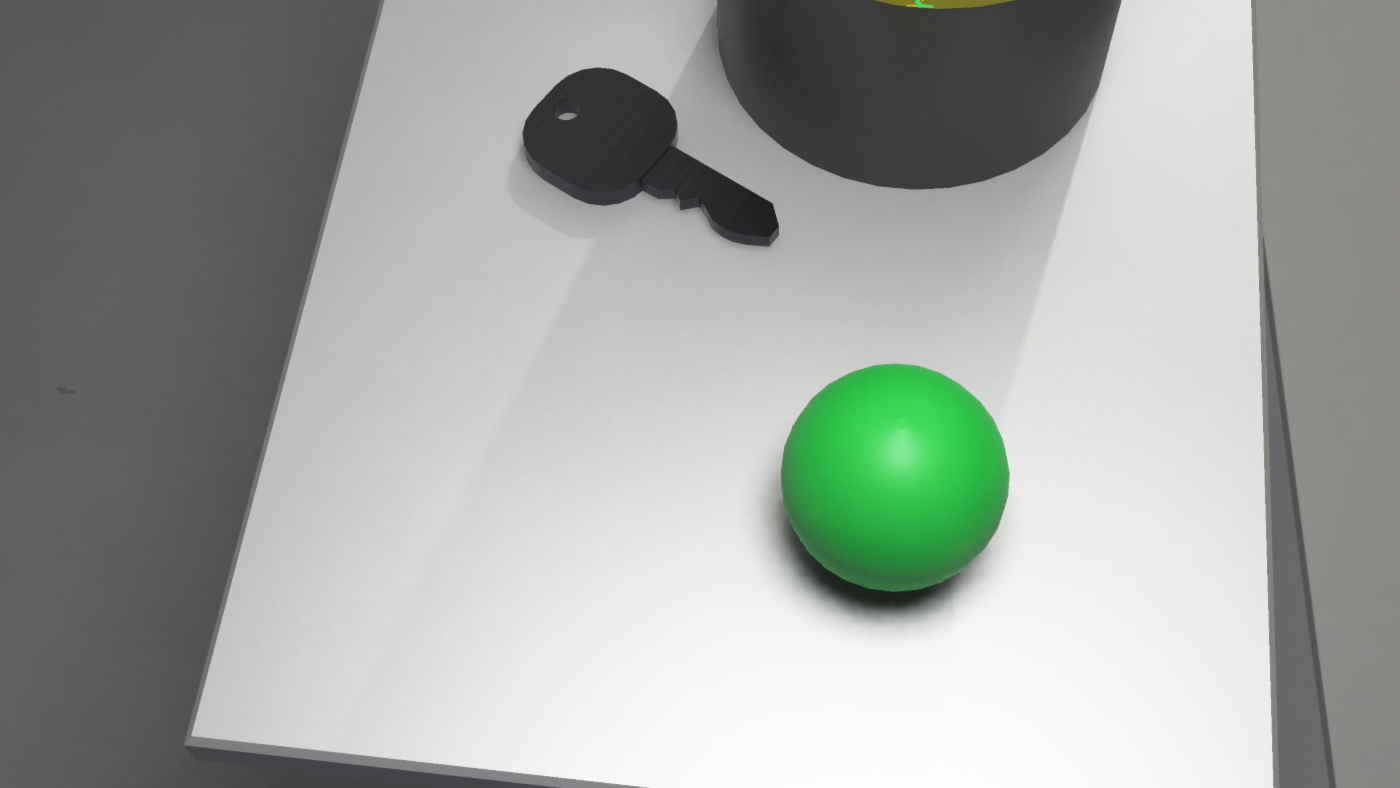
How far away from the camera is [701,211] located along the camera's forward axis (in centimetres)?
27.2

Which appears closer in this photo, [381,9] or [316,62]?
[381,9]

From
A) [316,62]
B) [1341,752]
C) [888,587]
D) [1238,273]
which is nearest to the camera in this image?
[888,587]

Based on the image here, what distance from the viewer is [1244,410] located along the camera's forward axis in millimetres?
254

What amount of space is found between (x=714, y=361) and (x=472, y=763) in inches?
2.57

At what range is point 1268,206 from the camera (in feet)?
4.938

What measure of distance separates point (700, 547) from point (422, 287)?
0.188 feet

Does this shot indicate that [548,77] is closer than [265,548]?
No

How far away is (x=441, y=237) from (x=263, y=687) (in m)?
0.071

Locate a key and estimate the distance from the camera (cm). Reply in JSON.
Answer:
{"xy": [634, 154], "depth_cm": 27.3}

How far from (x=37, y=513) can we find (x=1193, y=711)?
0.885ft

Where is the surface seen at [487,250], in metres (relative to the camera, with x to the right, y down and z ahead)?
(-0.031, -0.021, 0.269)

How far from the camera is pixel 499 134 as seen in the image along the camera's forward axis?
27.9 centimetres

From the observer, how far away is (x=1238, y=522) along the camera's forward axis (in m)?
0.246

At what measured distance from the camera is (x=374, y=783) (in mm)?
375

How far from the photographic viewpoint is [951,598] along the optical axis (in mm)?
241

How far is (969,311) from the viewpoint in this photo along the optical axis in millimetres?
263

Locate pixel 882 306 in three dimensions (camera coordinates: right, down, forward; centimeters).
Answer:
(2.6, -1.2, 26.3)
